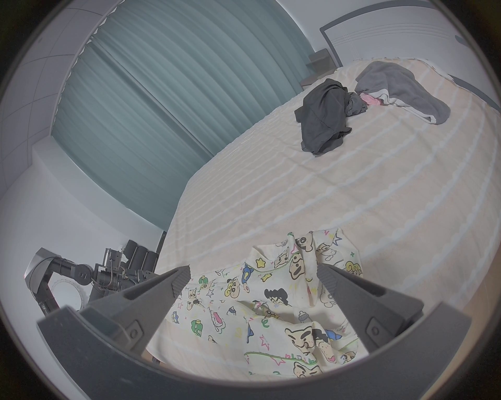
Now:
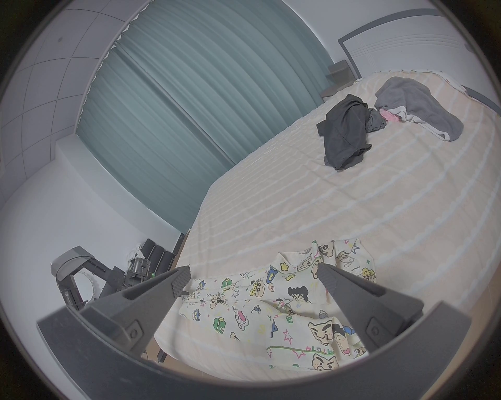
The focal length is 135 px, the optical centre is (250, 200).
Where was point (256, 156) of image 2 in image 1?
[234, 146]
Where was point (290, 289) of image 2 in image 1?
[266, 291]
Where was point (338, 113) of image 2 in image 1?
[316, 97]
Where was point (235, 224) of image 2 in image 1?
[211, 218]
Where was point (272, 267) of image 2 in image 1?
[246, 265]
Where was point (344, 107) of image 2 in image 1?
[322, 91]
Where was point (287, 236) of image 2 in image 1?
[263, 228]
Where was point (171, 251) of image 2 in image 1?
[155, 250]
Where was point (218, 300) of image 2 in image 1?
[194, 301]
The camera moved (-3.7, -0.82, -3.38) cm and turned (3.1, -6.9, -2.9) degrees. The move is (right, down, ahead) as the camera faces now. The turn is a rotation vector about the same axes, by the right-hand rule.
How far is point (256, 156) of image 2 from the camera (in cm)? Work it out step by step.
Match in image 1: (234, 146)
Lens distortion: small
With the camera's turn undone = (234, 146) rotated by (-3.1, 6.9, 2.9) degrees = (253, 154)
Disparity in x = 253 - 256 = -3 px, too small to triangulate
Depth by eye: about 113.4 cm
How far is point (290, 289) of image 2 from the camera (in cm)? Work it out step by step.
Match in image 1: (266, 291)
Lens distortion: too large to triangulate
Depth by eye: about 22.0 cm
